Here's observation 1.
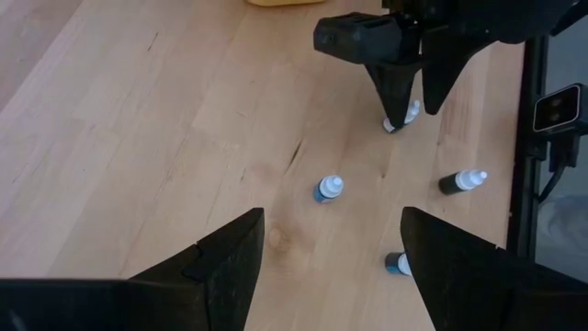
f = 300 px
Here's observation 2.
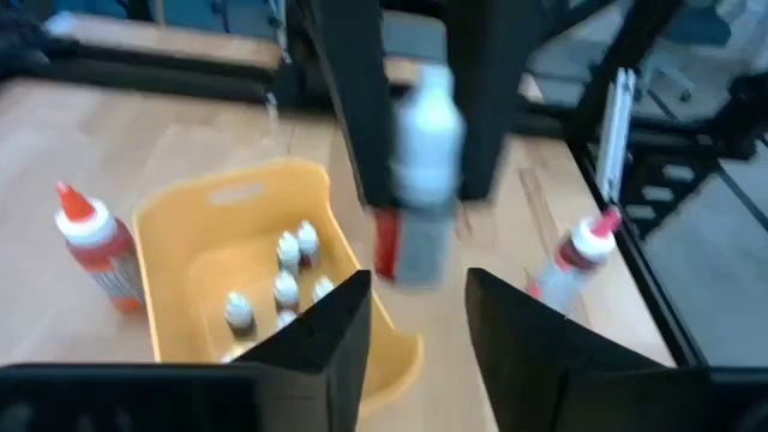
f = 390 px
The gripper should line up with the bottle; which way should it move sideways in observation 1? right
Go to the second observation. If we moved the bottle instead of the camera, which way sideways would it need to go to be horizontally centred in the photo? right
